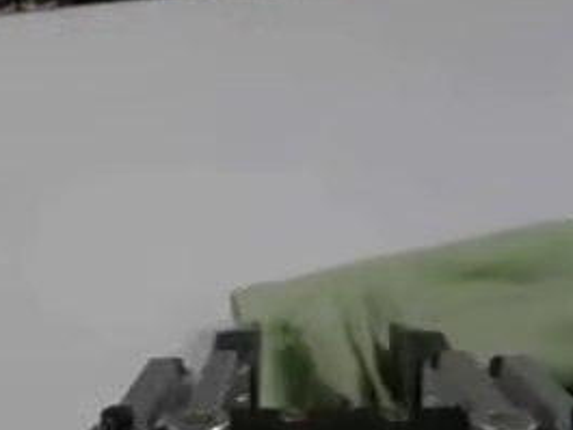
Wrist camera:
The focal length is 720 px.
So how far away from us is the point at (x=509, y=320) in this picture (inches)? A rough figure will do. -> 11 inches
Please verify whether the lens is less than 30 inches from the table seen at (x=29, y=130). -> yep
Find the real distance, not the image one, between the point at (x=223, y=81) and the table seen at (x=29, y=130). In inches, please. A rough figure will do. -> 5 inches
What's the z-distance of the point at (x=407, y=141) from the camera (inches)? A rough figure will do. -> 16 inches
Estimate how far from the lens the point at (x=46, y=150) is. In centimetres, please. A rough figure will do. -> 39 centimetres
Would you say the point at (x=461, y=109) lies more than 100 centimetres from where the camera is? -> nope
